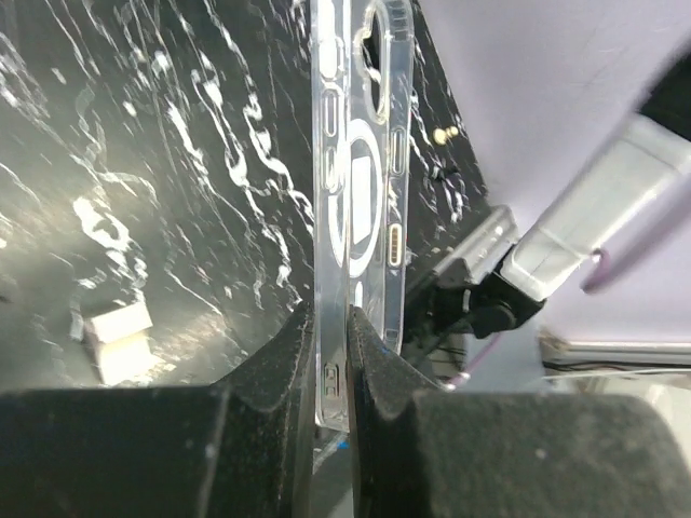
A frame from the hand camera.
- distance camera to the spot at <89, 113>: 309 mm
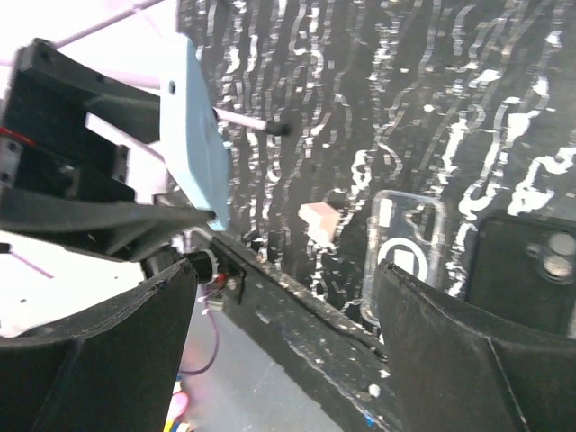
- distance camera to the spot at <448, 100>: 320 mm
